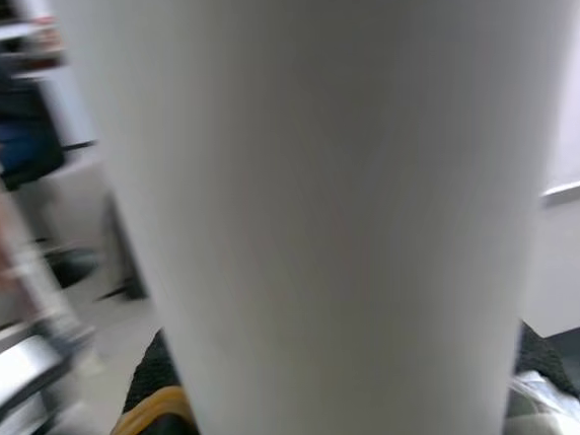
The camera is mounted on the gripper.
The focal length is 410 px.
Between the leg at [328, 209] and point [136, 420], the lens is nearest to the leg at [328, 209].
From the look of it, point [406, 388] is 5.3cm from the camera.
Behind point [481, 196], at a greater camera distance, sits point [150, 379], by 2.5cm.
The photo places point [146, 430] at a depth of 6.2cm.
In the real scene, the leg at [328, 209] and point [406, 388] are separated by 2.8cm, point to point.
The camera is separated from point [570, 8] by 4.0cm.
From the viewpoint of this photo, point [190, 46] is 3.8cm away.
